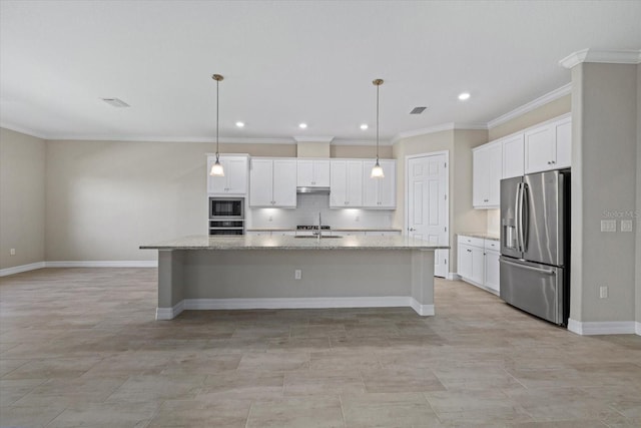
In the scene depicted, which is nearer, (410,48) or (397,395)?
(397,395)

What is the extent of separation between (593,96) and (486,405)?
3.19 m

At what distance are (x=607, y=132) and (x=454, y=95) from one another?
1751 millimetres

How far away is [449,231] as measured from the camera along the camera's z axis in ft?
19.4

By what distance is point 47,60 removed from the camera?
11.5 ft

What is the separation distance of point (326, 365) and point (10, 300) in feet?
15.1

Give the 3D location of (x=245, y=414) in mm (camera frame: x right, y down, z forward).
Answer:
(-450, 1209, 2010)

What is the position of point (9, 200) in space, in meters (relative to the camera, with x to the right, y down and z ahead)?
(-5.78, -0.24, 6.19)

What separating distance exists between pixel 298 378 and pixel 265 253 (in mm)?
1929

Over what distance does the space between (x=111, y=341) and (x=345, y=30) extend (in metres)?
3.55

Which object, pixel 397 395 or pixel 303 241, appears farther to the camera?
pixel 303 241

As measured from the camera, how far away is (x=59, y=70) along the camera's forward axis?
148 inches

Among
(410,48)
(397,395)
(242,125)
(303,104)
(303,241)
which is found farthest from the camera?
(242,125)

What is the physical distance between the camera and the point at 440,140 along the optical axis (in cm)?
611

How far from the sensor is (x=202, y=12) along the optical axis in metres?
2.64

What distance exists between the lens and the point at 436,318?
382 centimetres

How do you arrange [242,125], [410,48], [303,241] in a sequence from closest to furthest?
[410,48]
[303,241]
[242,125]

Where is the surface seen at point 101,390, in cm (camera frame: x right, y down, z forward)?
(-149, 120, 227)

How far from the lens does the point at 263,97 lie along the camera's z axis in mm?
4598

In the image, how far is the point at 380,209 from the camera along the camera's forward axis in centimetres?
729

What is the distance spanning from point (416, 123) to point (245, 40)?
3.71m

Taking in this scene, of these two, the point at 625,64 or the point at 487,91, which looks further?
the point at 487,91

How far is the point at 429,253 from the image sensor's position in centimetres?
391
